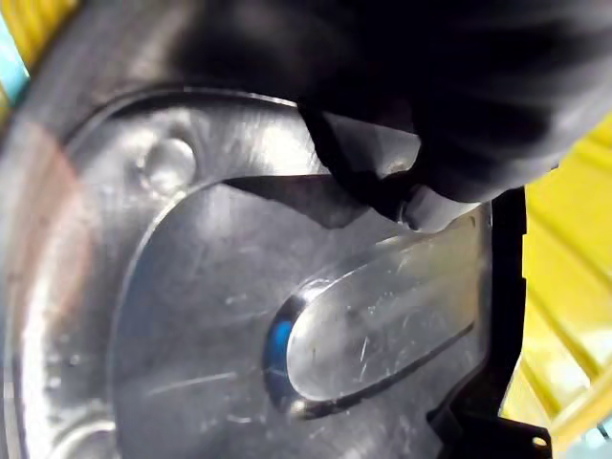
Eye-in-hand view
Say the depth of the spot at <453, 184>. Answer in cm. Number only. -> 8.6
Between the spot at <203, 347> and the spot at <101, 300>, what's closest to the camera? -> spot at <101, 300>
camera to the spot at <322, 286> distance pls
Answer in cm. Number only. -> 11.8
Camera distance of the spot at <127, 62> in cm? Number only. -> 6.5
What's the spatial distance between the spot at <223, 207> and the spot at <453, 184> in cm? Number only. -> 6.8
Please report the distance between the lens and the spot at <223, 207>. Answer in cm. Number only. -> 8.7
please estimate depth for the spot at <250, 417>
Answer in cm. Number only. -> 10.3
